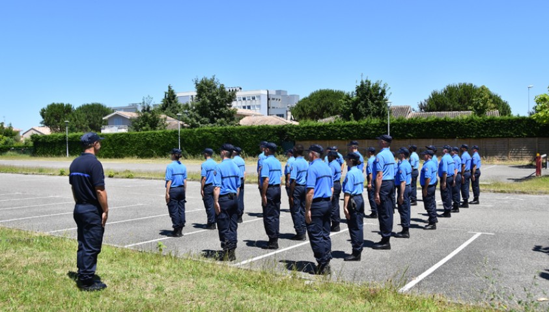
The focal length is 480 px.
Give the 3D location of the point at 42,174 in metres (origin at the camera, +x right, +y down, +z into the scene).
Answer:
(-15.90, 1.27, 32.66)

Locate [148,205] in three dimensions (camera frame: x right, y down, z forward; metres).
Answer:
(-4.15, 1.64, 15.67)

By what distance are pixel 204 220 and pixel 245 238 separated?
9.27 feet

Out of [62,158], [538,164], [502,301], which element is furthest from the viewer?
[62,158]

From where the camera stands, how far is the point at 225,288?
611 cm

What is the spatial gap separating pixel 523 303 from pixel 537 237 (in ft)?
16.7

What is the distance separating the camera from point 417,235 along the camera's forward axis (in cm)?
1039

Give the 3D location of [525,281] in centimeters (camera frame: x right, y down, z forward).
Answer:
(359, 180, 682)

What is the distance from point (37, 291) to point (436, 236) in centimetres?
771

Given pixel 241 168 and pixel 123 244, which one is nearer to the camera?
pixel 123 244

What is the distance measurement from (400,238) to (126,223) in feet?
22.2

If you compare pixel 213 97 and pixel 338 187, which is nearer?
pixel 338 187

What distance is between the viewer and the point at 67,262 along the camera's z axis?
7355 mm

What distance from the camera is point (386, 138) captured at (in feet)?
31.6

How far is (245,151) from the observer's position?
47250mm

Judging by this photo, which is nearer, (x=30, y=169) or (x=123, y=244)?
(x=123, y=244)

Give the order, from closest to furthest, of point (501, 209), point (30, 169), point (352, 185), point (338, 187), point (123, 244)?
point (352, 185), point (123, 244), point (338, 187), point (501, 209), point (30, 169)

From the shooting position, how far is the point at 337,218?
11.0m

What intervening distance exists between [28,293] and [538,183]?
2040cm

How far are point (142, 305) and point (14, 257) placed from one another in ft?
11.1

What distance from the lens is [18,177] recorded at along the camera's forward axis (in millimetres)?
30516

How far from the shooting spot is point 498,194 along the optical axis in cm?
1830

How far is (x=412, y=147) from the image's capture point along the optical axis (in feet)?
45.3
